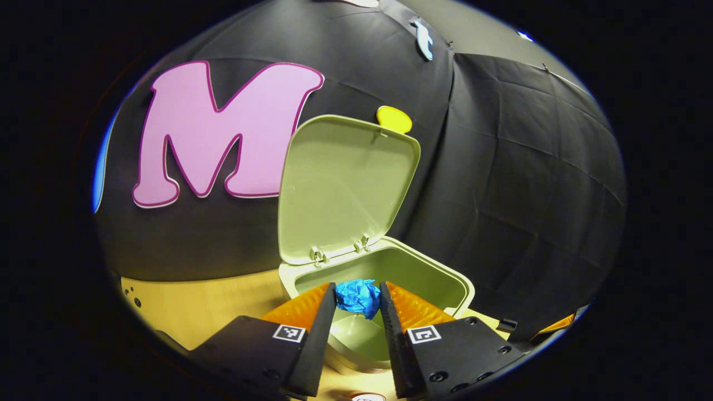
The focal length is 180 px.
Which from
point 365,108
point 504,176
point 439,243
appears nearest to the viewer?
point 365,108

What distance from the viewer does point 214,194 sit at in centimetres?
26.4

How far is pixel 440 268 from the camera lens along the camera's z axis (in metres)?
0.24

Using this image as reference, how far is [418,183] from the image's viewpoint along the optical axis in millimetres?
763

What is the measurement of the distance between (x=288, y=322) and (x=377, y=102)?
19.74 inches

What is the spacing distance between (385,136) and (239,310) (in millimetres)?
519

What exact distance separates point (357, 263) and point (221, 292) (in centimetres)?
39.6

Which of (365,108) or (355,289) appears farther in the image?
(365,108)

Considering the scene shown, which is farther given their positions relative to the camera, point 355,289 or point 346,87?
point 346,87

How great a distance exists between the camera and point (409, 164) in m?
0.25

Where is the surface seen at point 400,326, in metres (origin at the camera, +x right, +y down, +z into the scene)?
(0.022, 0.071, 0.069)

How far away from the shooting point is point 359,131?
16.4cm

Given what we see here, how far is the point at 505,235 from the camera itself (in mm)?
559

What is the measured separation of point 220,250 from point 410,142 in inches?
18.14

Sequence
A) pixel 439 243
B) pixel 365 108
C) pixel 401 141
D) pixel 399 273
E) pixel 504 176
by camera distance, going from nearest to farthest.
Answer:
1. pixel 401 141
2. pixel 399 273
3. pixel 365 108
4. pixel 504 176
5. pixel 439 243

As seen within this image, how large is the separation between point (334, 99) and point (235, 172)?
0.26 meters

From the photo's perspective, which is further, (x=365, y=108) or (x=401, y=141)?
(x=365, y=108)

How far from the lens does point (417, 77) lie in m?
0.43

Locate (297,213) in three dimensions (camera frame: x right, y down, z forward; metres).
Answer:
(-0.062, 0.011, 0.179)

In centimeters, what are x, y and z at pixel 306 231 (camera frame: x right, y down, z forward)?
(-5.9, 3.7, 20.1)

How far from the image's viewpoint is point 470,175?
2.235 feet

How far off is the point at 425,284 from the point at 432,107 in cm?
68.4

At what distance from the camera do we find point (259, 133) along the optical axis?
258 millimetres
